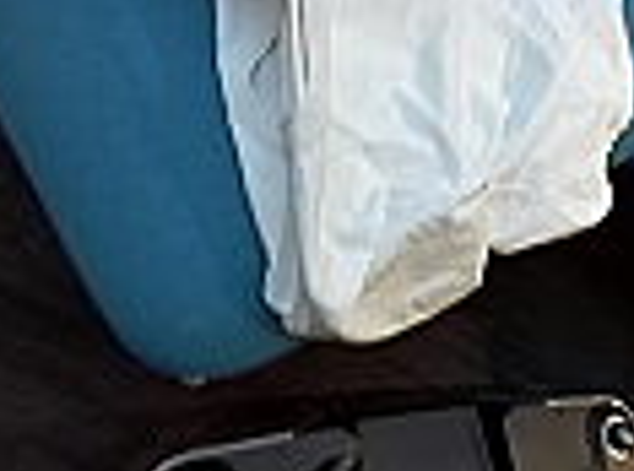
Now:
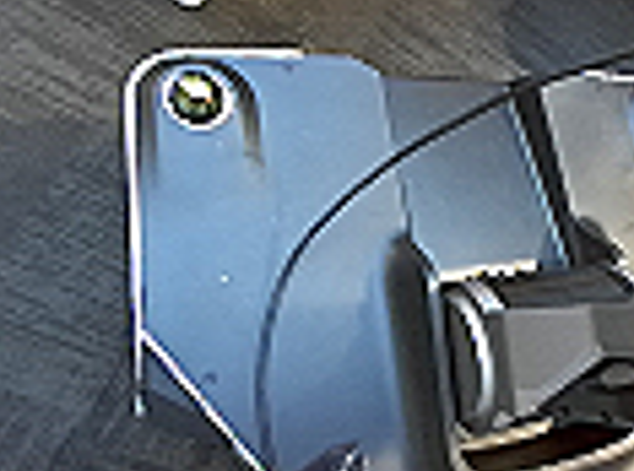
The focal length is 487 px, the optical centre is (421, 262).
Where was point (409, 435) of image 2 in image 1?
out of view
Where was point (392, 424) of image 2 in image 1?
out of view
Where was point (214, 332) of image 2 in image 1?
out of view
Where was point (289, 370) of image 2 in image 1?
out of view
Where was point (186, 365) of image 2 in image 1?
out of view
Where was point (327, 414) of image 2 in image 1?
out of view
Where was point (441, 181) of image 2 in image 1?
out of view
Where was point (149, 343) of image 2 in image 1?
out of view
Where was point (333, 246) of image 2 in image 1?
out of view
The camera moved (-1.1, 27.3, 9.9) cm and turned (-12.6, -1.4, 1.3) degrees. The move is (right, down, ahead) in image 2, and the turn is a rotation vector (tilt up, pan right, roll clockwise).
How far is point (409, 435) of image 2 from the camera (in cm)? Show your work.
Match in image 1: out of view, so can't triangulate
Depth by eye ≈ 40.3 cm
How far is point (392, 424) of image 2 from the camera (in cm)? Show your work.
Match in image 1: out of view, so can't triangulate
Depth by eye ≈ 40.4 cm
